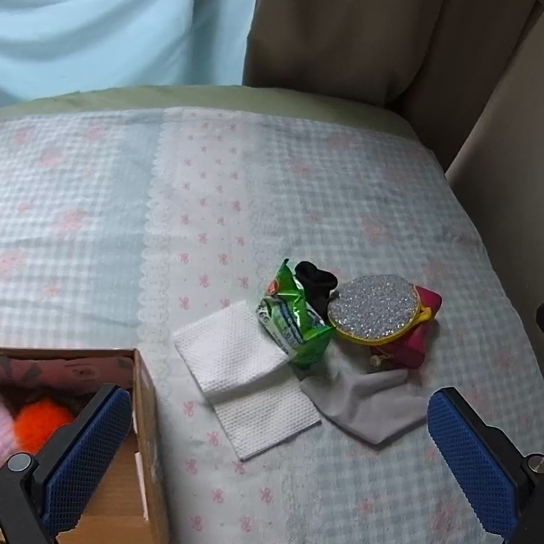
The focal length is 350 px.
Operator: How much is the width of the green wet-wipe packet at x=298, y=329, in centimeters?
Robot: 5.1cm.
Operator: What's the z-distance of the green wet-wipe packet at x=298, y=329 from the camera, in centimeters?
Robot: 34.4cm.
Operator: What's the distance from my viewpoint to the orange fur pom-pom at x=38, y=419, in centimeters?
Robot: 24.6cm.
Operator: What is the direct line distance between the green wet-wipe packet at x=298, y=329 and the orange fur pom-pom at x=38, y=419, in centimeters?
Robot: 26.8cm.
